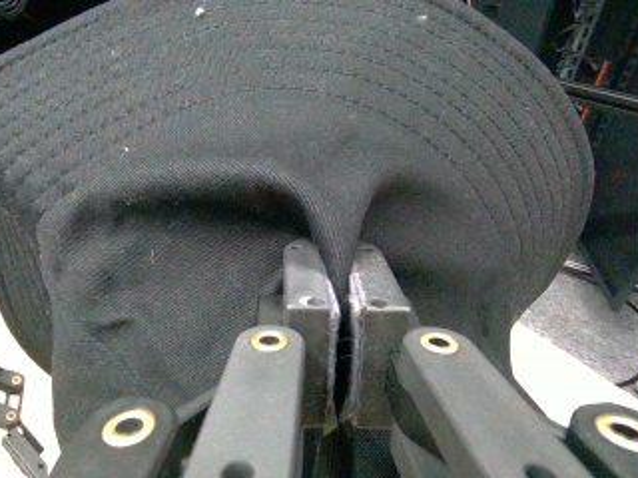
### Checking: how far is the point at (22, 30) from my camera right now?
869 millimeters

### Checking: how far is the point at (631, 192) from my camera right now?
1386 millimeters

### What's the z-distance of the point at (174, 216) from the camera?
108 millimeters

### What's the camera's distance to the point at (607, 168)?
1552 millimeters

